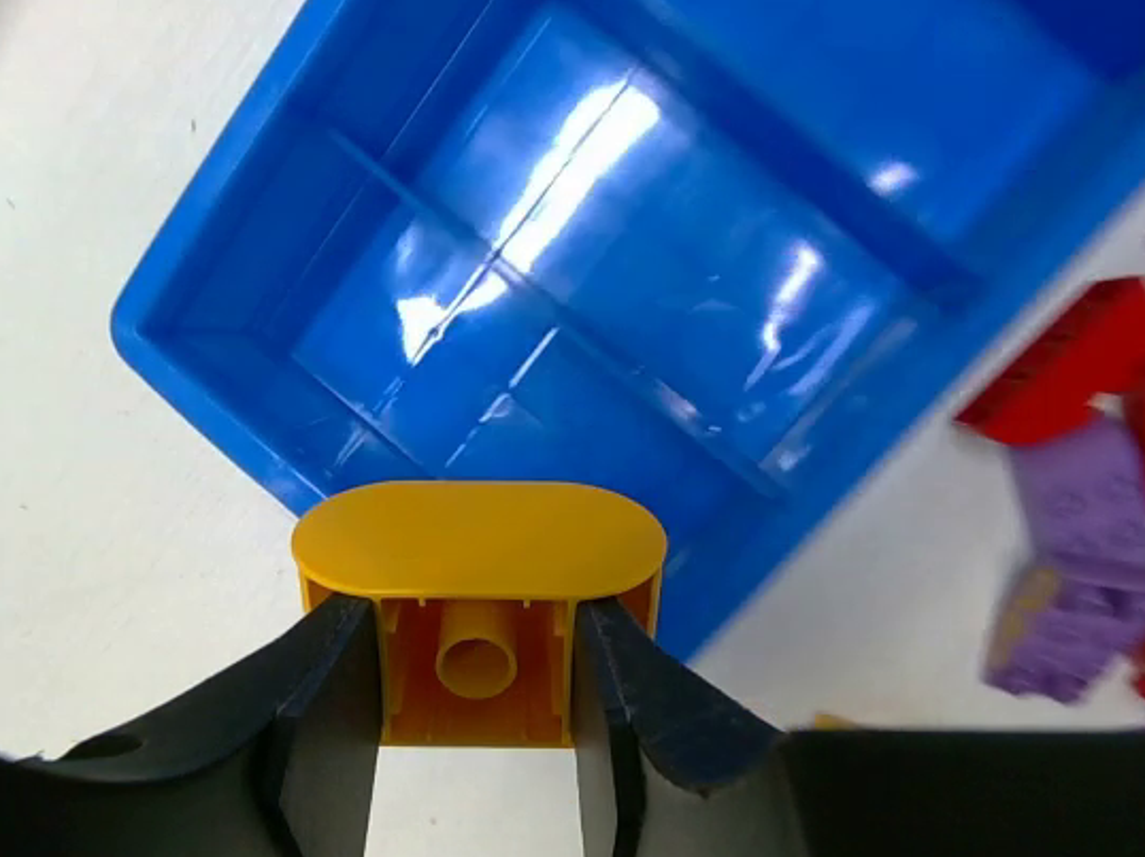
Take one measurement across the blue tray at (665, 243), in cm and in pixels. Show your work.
Actual size: about 24.8 cm
Opposite edges: (115, 318), (1009, 318)
Size in the image = 1009 - 115 = 894 px
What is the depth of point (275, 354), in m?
0.320
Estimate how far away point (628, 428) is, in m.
0.309
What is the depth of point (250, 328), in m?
0.309
